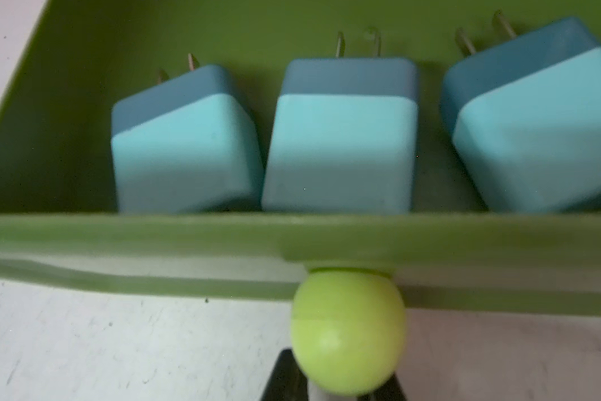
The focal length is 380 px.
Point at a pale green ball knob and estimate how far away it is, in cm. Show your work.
Location: (348, 318)
Edge pixels: (291, 332), (405, 332)
Size in pixels = 405 − 291 = 114 px
Real size ≈ 2.1 cm
Depth = focal length × real size ÷ size in pixels = 380 × 2.1 ÷ 114 = 7.0 cm
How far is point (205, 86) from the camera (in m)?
0.119
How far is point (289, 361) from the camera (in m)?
0.087
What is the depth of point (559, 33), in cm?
10.0
